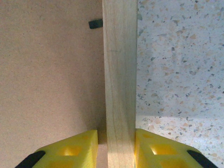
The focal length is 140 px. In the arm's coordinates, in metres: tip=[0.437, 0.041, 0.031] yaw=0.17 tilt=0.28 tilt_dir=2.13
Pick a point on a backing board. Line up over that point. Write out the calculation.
Backing board: pixel (49, 70)
Where the gripper would land: (114, 136)
Offset right in the image ~ -0.054 m
Offset up in the image ~ 0.043 m
Image right, in the arm's axes = (cos(yaw), sin(yaw)) = (cos(0.17), sin(0.17)) = (0.986, 0.169)
Image up, in the arm's axes = (-sin(yaw), cos(yaw)) = (-0.169, 0.986)
Move = offset right * image right + offset up * image up = -0.054 * (0.986, 0.169) + 0.043 * (-0.169, 0.986) = (-0.061, 0.033) m
Goal = tip + move = (0.437, 0.041) + (-0.061, 0.033) = (0.376, 0.074) m
Distance to move = sqrt((-0.061)**2 + 0.033**2) = 0.069 m
Lined up to begin with (within 0.02 m)? 0.069 >= 0.02, so no
